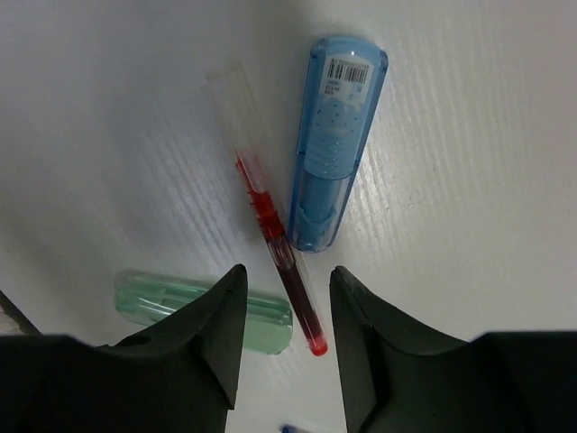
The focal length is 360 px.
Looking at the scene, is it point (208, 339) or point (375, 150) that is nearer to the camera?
point (208, 339)

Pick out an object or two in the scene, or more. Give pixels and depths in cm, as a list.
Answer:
- barcode (348, 72): 11.9 cm
- blue capsule (329, 144): 13.1 cm

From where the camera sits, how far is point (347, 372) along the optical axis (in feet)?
0.346

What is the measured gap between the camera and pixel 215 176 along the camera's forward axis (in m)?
0.147

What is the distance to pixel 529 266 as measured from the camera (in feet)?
0.573

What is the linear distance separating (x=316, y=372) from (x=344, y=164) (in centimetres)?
12.7

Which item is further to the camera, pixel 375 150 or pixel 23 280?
pixel 23 280

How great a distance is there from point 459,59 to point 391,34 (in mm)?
28

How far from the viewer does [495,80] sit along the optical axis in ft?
0.442

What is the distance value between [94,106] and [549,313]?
239 mm

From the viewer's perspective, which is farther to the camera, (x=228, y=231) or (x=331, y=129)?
(x=228, y=231)

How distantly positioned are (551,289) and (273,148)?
160 millimetres

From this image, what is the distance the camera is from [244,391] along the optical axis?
206 mm

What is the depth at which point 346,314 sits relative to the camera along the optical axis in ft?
0.344

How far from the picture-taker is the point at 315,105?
12.5 centimetres

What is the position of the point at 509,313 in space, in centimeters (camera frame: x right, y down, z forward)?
(11.5, 4.9, 18.8)

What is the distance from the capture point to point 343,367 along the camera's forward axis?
114 millimetres

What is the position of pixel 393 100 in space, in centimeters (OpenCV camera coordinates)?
(3.8, -4.6, 13.7)
